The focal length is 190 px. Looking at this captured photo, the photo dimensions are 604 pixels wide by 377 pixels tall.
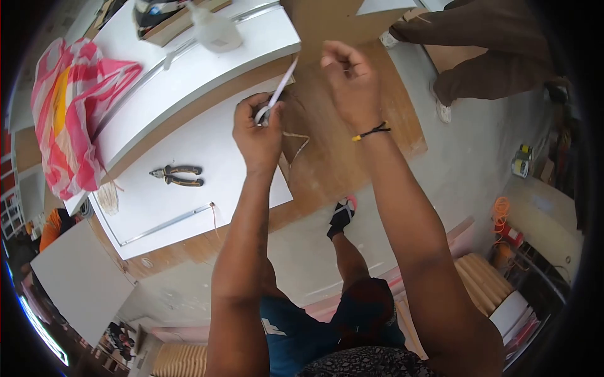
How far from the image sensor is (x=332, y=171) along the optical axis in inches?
33.42

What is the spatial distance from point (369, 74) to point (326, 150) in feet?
2.010

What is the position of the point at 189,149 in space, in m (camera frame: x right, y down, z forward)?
(-0.292, -0.104, 0.478)

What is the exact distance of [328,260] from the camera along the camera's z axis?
1124mm

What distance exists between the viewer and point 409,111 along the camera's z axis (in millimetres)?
742

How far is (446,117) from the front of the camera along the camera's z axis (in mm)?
803

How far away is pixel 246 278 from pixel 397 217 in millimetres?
249

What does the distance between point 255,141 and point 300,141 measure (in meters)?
0.562

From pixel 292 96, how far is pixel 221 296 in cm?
77.5

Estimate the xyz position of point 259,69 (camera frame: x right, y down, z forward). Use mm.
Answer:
(-77, -266, 381)

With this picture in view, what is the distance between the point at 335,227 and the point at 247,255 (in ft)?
2.447

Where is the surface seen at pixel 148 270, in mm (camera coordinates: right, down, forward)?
(-1165, 679, 1120)

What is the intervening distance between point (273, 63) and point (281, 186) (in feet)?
1.012

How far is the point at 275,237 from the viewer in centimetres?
95.9

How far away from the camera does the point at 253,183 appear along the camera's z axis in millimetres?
305

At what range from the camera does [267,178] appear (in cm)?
31.1

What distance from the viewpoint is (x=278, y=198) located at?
0.515m

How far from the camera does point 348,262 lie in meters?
0.735
